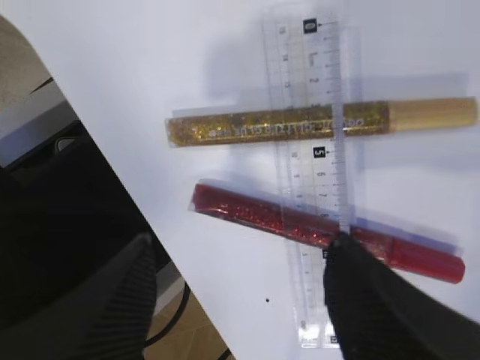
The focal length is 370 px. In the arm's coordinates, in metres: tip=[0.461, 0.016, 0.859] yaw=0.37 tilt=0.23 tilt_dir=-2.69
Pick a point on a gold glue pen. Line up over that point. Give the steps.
Gold glue pen: at (373, 118)
Spot straight below the gripper: (265, 162)
Offset right in the picture ≈ 0.044 m
Offset up in the picture ≈ 0.029 m
Picture right, in the arm's axes = (cos(yaw), sin(yaw)) = (cos(0.37), sin(0.37)) = (0.932, 0.362)
Picture up, in the arm's axes = (-sin(yaw), cos(yaw)) = (-0.362, 0.932)
Move = offset right × picture right + offset up × picture up = 0.044 × (0.932, 0.362) + 0.029 × (-0.362, 0.932) = (0.031, 0.043) m
New position = tip + move = (0.461, 0.016) + (0.031, 0.043) = (0.492, 0.059) m
Length of the move = √(0.031² + 0.043²) = 0.053 m
Already lined up (within 0.02 m)? 0.053 ≥ 0.02, so no
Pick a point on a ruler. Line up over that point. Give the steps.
Ruler: at (301, 31)
Spot straight below the gripper: (265, 162)
Offset right in the picture ≈ 0.013 m
Offset up in the picture ≈ 0.060 m
Picture right, in the arm's axes = (cos(yaw), sin(yaw)) = (cos(0.37), sin(0.37)) = (0.932, 0.362)
Picture up, in the arm's axes = (-sin(yaw), cos(yaw)) = (-0.362, 0.932)
Move = offset right × picture right + offset up × picture up = 0.013 × (0.932, 0.362) + 0.060 × (-0.362, 0.932) = (-0.010, 0.061) m
New position = tip + move = (0.461, 0.016) + (-0.010, 0.061) = (0.451, 0.077) m
Length of the move = √((-0.010)² + 0.061²) = 0.062 m
Already lined up (within 0.02 m)? 0.062 ≥ 0.02, so no
